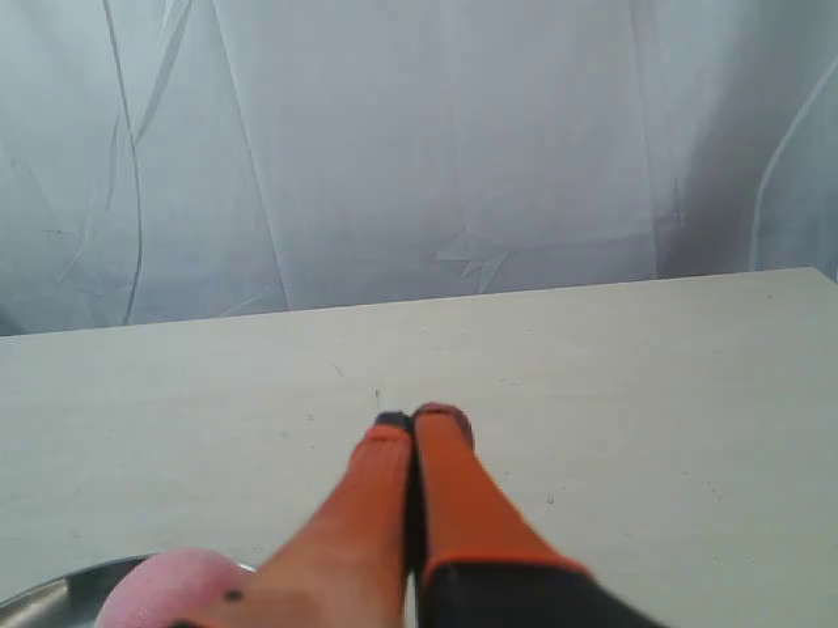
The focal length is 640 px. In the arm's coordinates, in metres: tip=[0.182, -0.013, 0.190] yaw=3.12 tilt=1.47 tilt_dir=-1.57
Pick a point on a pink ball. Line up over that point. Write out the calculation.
Pink ball: pixel (178, 590)
Spot straight below the gripper: below the picture
Gap right in the picture ≈ -0.129 m
Gap up in the picture ≈ 0.115 m
Picture right, in the arm's axes = (cos(yaw), sin(yaw)) = (cos(3.12), sin(3.12)) = (-1.000, 0.022)
Picture up, in the arm's axes = (-sin(yaw), cos(yaw)) = (-0.022, -1.000)
Move = gap right × picture right + gap up × picture up = -0.129 × (-1.000, 0.022) + 0.115 × (-0.022, -1.000) = (0.126, -0.118) m
Target = tip + move = (0.182, -0.013) + (0.126, -0.118) = (0.308, -0.131) m
Distance to move = √(0.126² + (-0.118)²) = 0.173 m
Lined up already (within 0.02 m)? 0.173 ≥ 0.02, so no
